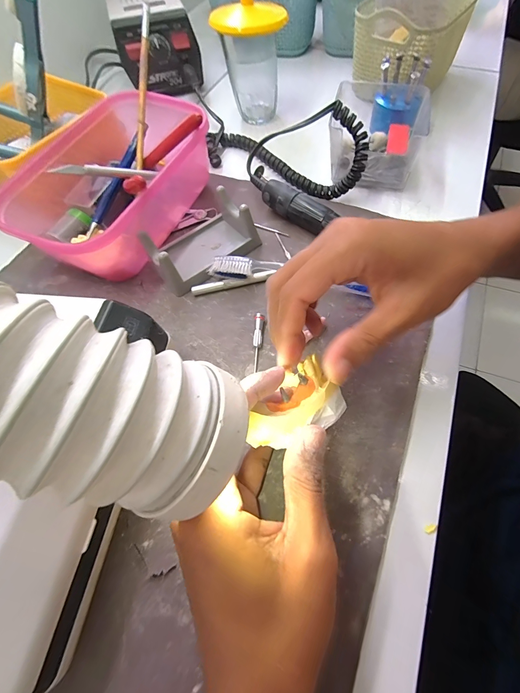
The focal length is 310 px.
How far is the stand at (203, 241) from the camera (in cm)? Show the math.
Opposite edges: (155, 267), (249, 211)
True span ~ 10.1 cm
Span in the image = sqrt((249 - 155)**2 + (267 - 211)**2) = 109 px
Depth = focal length * true span / span in the image = 310 * 10.1 / 109 = 28.7 cm
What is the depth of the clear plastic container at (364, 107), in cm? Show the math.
Opposite edges: (379, 82), (379, 189)
True span ~ 12.0 cm
Span in the image = 189 - 82 = 107 px
Depth = focal length * true span / span in the image = 310 * 12.0 / 107 = 34.8 cm
